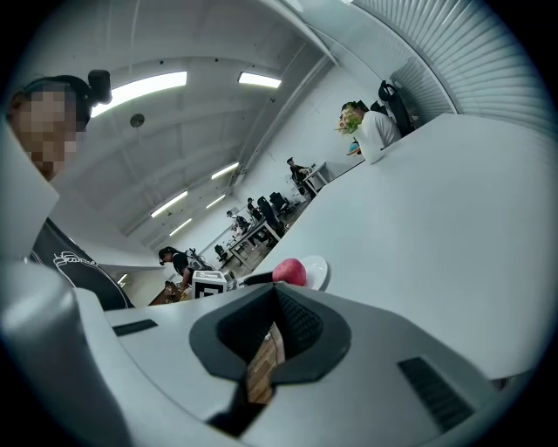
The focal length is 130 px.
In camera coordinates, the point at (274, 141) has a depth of 465 centimeters.
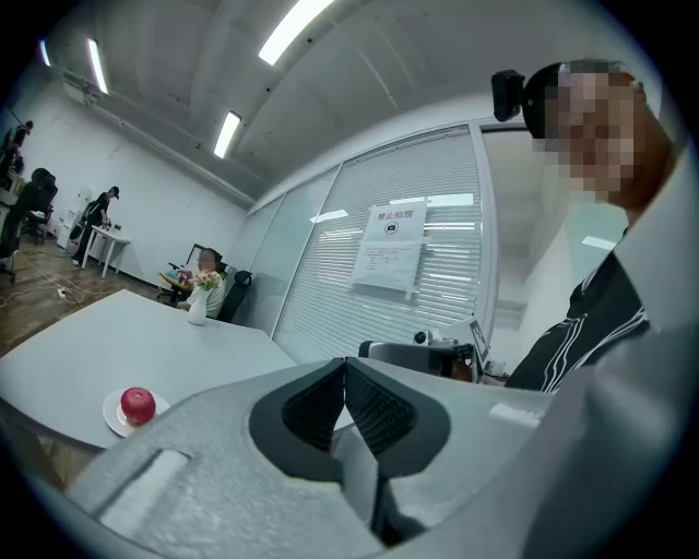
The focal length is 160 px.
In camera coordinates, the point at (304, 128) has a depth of 224 centimeters.
